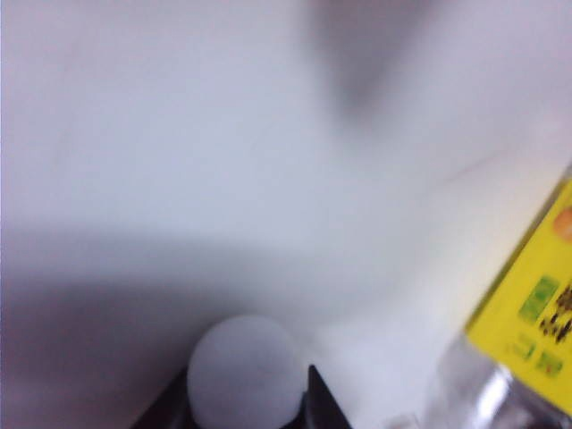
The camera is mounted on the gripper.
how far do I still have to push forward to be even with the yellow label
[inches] 2.1 inches
